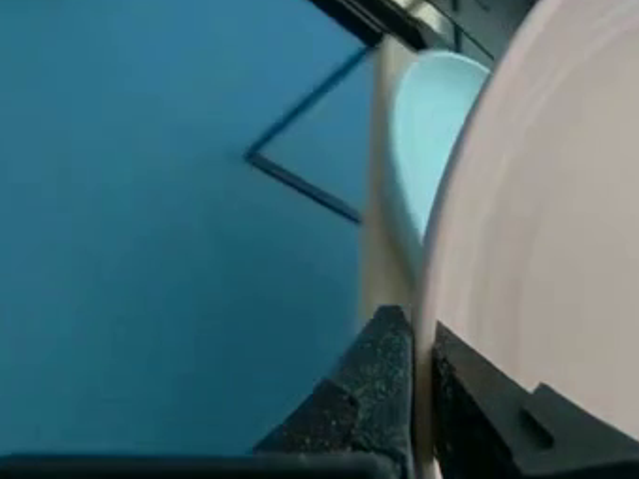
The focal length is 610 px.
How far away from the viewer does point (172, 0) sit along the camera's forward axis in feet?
1.48

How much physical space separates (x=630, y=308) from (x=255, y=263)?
0.30m

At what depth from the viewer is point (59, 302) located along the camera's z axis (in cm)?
32.1

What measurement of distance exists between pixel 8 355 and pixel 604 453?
298 millimetres

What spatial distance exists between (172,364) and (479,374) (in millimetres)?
296

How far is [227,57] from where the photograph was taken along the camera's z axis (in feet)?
1.54

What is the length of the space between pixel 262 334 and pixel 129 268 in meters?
0.10

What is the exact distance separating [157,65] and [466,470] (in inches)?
15.69

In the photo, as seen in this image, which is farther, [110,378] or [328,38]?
[328,38]

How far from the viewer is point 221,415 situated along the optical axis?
14.09 inches

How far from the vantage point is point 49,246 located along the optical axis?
1.075 feet

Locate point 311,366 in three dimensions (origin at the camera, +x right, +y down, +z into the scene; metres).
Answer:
(-0.005, 0.085, 0.414)

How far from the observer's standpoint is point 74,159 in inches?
13.98

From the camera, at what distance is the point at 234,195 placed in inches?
16.68

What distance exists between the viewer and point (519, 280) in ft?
0.42

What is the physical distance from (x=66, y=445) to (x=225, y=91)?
26.5 cm

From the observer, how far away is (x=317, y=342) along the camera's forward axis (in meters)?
0.42

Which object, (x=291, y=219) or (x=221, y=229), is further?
(x=291, y=219)

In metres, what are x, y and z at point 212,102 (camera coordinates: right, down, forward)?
(-0.077, -0.099, 0.442)

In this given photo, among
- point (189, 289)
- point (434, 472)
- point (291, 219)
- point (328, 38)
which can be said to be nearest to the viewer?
point (434, 472)

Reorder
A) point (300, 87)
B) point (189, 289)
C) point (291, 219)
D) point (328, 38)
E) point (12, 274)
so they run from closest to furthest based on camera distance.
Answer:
point (12, 274) < point (189, 289) < point (291, 219) < point (300, 87) < point (328, 38)

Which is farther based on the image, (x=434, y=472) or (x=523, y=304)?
(x=523, y=304)

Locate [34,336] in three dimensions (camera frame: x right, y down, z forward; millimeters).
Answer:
(-140, 48, 307)
